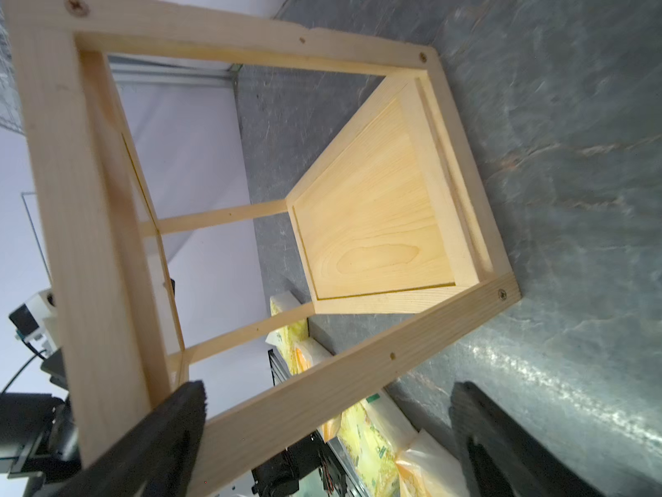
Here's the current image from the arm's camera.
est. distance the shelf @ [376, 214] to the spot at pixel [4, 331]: 0.773 meters.
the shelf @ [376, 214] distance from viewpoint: 0.272 meters.
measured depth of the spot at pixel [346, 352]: 0.130 meters.
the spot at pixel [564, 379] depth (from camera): 0.181 meters.
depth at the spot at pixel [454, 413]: 0.095 meters.
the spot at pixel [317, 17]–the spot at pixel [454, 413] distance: 0.365 meters.
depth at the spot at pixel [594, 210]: 0.151 meters.
